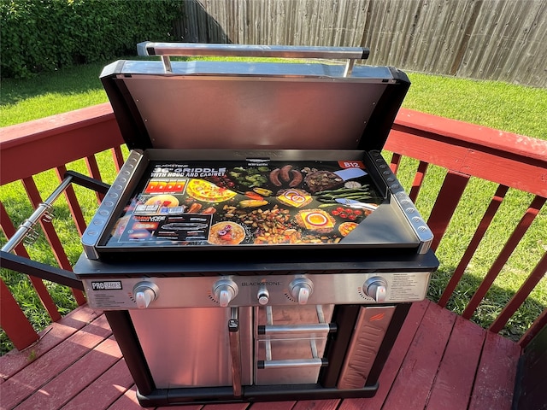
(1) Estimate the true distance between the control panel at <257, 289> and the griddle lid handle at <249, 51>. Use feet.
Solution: 2.2 feet.
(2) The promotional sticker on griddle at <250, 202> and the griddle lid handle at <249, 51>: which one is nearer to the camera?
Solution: The griddle lid handle.
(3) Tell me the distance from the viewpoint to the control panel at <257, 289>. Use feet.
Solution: 3.7 feet.
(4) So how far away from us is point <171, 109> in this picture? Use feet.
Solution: 4.4 feet.
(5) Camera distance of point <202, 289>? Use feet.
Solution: 3.6 feet.
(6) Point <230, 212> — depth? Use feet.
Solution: 4.0 feet.
